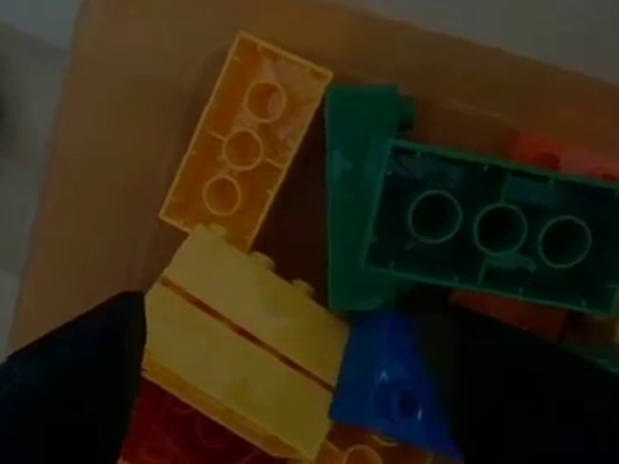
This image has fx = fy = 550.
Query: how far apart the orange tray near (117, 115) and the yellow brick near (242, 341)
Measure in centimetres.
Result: approx 9.8 centimetres
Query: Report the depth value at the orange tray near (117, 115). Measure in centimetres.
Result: 19.4 centimetres from the camera.
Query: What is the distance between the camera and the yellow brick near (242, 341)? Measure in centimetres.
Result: Looks like 15.7 centimetres.
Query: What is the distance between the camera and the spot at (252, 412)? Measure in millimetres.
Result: The camera is 154 millimetres from the spot at (252, 412).
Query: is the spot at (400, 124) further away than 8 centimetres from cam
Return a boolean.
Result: True
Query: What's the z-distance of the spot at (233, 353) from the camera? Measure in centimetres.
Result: 15.6 centimetres or so.
